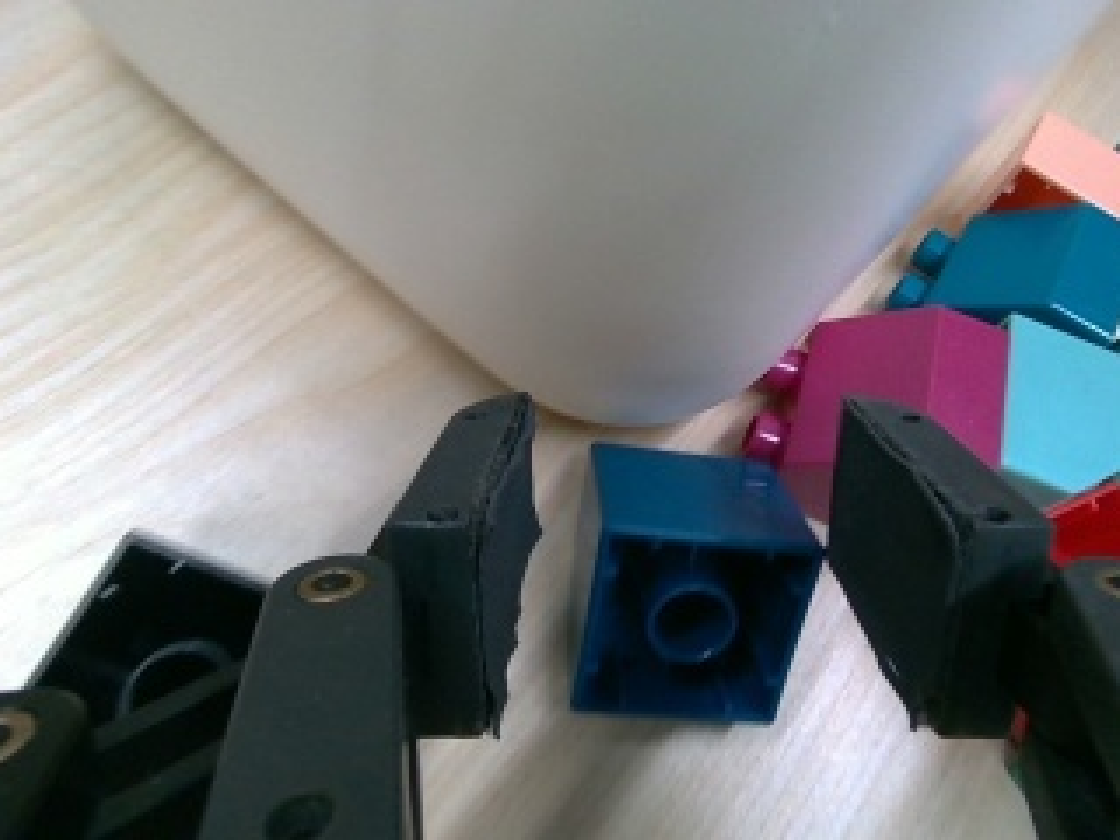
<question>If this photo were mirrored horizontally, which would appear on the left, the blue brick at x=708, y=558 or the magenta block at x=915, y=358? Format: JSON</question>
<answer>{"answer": "the magenta block"}</answer>
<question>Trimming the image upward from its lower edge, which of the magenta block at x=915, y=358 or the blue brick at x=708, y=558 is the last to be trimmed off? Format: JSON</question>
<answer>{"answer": "the magenta block"}</answer>
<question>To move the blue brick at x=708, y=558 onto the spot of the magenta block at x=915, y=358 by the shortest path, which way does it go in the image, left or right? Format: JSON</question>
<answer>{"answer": "right"}</answer>
